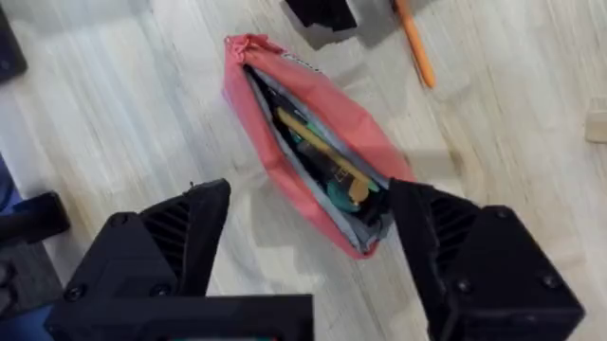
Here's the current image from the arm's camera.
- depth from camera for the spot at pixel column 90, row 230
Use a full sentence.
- The camera is separated from the spot at pixel column 90, row 230 by 38.6cm.
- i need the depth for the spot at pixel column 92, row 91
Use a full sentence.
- The estimated depth of the spot at pixel column 92, row 91 from the camera is 37.1cm.
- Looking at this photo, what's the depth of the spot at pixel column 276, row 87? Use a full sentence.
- The spot at pixel column 276, row 87 appears at a camera distance of 27.8cm.
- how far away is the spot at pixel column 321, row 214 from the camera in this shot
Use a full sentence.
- The z-distance from the camera to the spot at pixel column 321, row 214 is 28.7cm.
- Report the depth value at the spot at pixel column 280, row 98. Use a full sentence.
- The range from the camera to the spot at pixel column 280, row 98 is 31.1cm.
